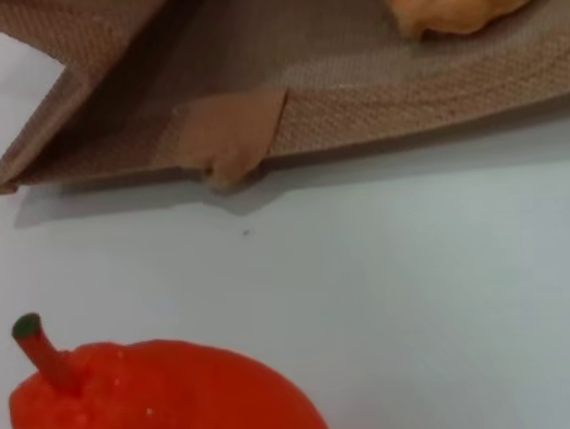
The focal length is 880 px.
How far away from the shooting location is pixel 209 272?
32.8cm

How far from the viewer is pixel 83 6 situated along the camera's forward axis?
0.362 metres

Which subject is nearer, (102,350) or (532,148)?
(102,350)

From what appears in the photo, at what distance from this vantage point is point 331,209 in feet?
1.069

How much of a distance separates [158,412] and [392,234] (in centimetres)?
13.3

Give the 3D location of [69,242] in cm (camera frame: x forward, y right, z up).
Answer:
(36.6, -8.8, -1.2)

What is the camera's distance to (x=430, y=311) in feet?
0.924

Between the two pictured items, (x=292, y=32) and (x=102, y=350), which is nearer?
(x=102, y=350)

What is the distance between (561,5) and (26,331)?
230 mm

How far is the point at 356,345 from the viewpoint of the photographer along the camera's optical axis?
0.283m

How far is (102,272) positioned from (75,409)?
0.506ft

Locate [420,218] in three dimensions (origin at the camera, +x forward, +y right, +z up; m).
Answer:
(0.308, 0.048, -0.001)

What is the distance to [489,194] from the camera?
304mm

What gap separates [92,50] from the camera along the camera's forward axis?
352mm

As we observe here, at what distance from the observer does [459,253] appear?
0.293 metres

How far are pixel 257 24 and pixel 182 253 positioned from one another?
118 mm

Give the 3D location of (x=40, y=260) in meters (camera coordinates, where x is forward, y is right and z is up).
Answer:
(0.365, -0.099, -0.019)

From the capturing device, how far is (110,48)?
1.170 ft

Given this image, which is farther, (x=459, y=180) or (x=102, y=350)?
(x=459, y=180)

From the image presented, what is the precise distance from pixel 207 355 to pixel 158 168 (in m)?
0.146

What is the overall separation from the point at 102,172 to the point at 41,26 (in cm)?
6.0
